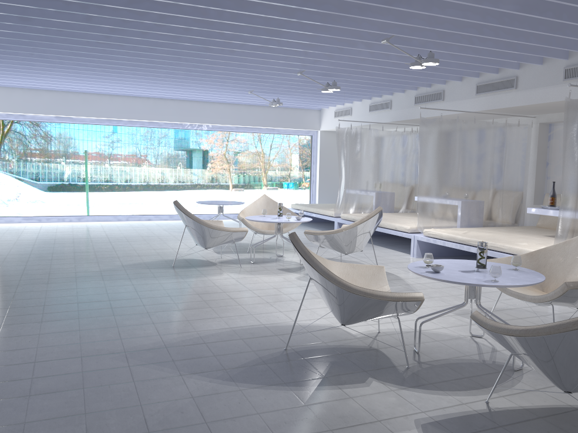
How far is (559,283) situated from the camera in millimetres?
3931

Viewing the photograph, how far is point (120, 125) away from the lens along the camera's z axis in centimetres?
1025

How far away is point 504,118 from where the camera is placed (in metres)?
8.07

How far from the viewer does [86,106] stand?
9.83m

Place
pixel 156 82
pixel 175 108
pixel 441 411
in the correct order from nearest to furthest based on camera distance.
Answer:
pixel 441 411 < pixel 156 82 < pixel 175 108

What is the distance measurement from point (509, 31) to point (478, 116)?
2930mm

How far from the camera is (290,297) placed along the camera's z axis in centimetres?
467

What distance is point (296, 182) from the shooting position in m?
13.6

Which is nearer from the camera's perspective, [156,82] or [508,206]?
[508,206]

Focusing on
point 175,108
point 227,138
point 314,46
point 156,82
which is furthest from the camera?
point 227,138

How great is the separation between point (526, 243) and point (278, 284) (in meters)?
2.68

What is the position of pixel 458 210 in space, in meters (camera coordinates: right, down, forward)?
(2.34, -0.09, 7.19)

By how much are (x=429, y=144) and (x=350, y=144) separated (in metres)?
2.24

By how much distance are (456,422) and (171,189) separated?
421 inches

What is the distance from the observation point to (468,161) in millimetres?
7132

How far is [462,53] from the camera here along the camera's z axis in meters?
5.76

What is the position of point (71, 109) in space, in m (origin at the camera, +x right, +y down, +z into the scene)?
(-4.05, -2.00, 9.73)

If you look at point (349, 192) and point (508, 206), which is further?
point (349, 192)

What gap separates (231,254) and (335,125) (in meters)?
5.22

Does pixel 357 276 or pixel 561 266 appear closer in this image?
pixel 357 276

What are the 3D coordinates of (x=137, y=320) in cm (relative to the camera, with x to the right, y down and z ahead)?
(-112, 77, 388)

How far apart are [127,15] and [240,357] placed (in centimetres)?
330

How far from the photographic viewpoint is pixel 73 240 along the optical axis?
25.2 ft
